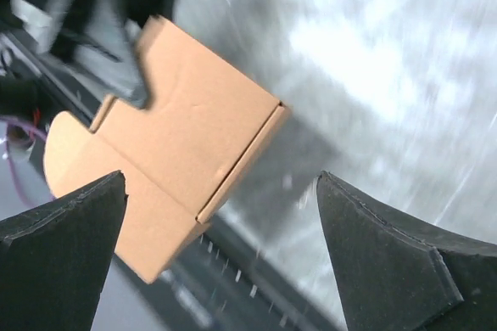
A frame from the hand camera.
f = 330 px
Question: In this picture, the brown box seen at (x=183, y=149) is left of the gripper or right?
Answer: left

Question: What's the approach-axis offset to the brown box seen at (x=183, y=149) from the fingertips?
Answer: 5.8 centimetres

